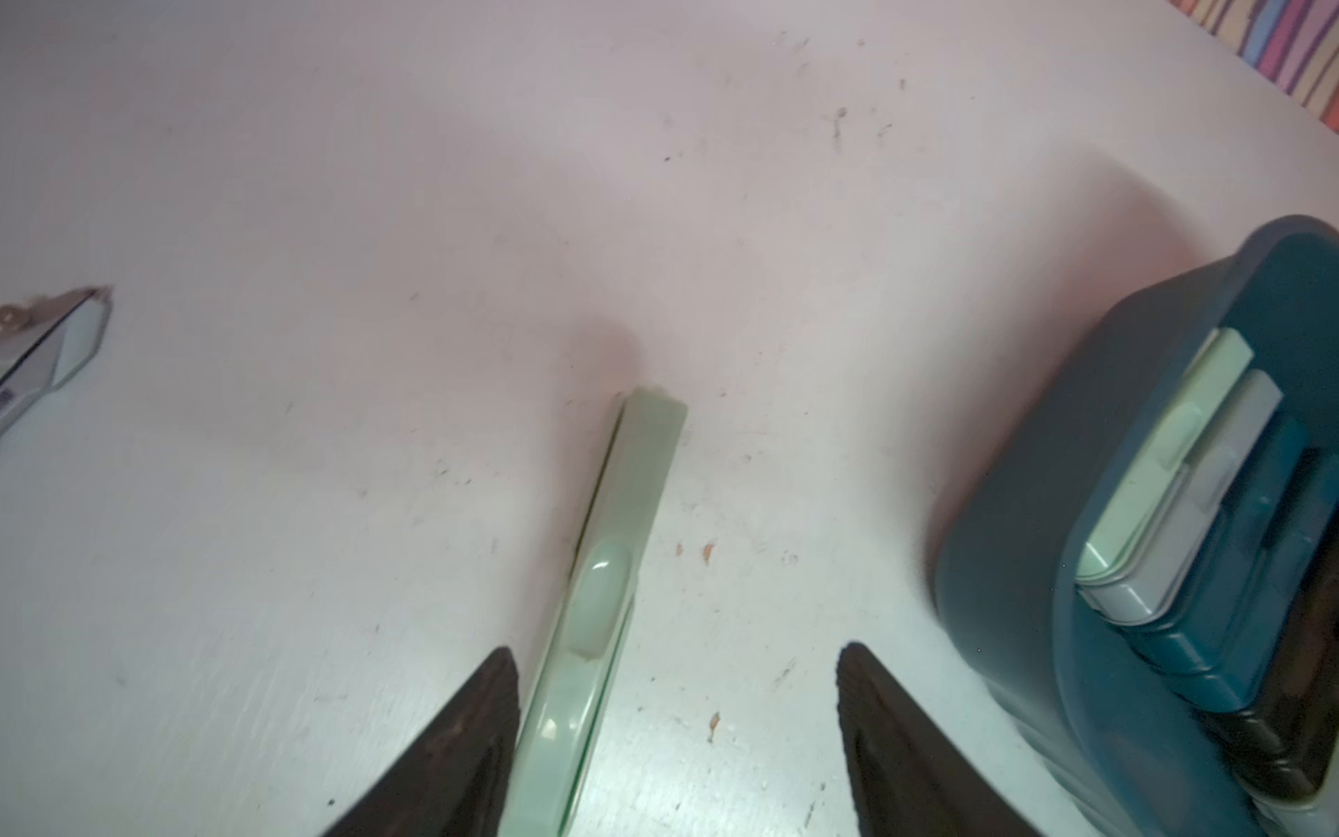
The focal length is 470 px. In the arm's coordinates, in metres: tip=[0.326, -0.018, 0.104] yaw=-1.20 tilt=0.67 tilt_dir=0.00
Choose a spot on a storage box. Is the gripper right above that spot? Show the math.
Storage box: at (1029, 507)
Going straight down, the gripper lands at: (620, 606)
Gap right in the image ≈ 0.151 m
Gap up in the image ≈ 0.028 m
Image right, in the arm's axes = (cos(yaw), sin(yaw)) = (cos(-1.20), sin(-1.20)) = (0.362, -0.932)
Image up, in the arm's axes = (-sin(yaw), cos(yaw)) = (0.932, 0.362)
Move = gap right × image right + gap up × image up = 0.151 × (0.362, -0.932) + 0.028 × (0.932, 0.362) = (0.081, -0.131) m
Target = tip + move = (0.326, -0.018) + (0.081, -0.131) = (0.407, -0.149) m
Distance to move = √(0.081² + (-0.131)²) = 0.154 m
Lined up (within 0.02 m)? 0.154 ≥ 0.02, so no
